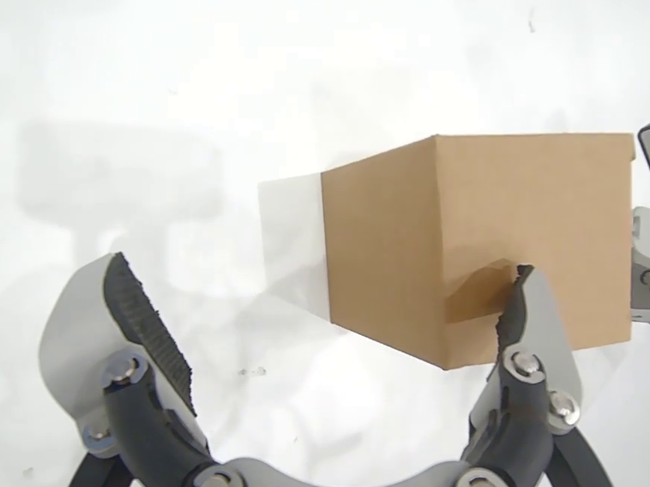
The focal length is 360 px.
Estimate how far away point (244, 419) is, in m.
0.171
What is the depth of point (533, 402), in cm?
7.6
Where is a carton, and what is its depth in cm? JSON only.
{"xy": [514, 216], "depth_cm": 12.1}
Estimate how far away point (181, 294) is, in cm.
15.3
